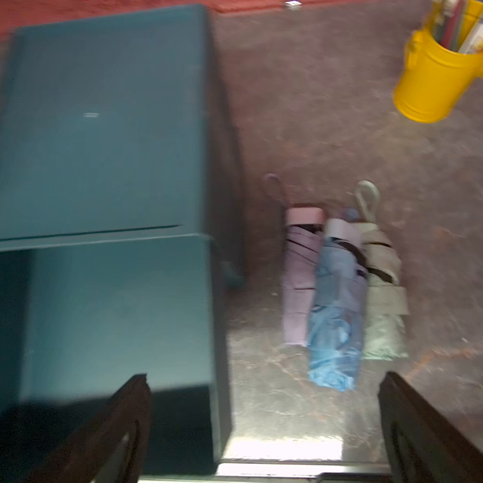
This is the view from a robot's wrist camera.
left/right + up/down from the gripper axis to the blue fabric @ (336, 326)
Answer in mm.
Move the gripper 75mm right and 111mm down.
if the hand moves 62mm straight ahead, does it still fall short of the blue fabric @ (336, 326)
yes
